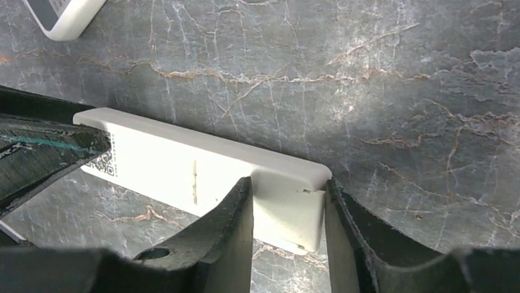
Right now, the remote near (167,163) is 6.4cm from the gripper tips.
